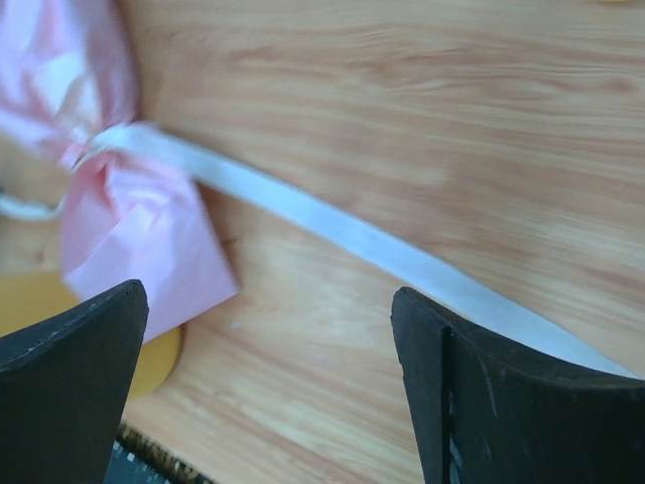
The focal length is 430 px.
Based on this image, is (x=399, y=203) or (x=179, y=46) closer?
(x=399, y=203)

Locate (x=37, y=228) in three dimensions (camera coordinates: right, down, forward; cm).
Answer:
(-33.0, -1.6, 47.2)

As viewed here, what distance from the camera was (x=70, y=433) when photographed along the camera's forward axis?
3.60 inches

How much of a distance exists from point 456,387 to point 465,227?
0.221 metres

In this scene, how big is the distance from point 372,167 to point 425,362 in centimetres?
22.9

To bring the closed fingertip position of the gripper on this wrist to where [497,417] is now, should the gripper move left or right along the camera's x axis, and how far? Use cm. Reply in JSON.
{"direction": "right", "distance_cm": 4.8}

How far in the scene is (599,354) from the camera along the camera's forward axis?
0.882 ft

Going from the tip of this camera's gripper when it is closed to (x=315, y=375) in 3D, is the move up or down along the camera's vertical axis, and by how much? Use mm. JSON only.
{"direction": "down", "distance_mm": 86}

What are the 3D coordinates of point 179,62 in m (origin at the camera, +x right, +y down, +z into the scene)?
(-0.136, -0.171, 0.398)

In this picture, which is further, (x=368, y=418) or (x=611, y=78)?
(x=368, y=418)

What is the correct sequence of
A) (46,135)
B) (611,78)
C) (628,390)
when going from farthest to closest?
(46,135)
(611,78)
(628,390)

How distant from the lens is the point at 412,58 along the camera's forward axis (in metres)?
0.316

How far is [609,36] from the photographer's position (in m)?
0.272

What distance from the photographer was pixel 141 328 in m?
0.138

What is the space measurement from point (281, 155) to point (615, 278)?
0.790 feet

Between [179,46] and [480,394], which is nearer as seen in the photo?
[480,394]

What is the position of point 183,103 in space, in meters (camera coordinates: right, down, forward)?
(-0.130, -0.130, 0.395)

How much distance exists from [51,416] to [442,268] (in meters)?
0.260

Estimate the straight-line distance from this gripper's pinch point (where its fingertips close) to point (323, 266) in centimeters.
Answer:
18.9

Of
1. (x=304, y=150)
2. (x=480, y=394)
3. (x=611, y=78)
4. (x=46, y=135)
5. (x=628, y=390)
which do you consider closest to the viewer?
(x=628, y=390)

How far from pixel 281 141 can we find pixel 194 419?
0.841ft

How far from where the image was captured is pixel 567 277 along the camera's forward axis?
0.276m

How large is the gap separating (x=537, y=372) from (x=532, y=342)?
22.9 centimetres

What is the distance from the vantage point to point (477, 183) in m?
0.297

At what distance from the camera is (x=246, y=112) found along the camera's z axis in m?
0.368

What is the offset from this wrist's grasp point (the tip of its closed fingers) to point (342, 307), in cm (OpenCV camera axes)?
(3.3, 3.2, 18.2)

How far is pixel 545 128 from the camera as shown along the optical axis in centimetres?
28.3
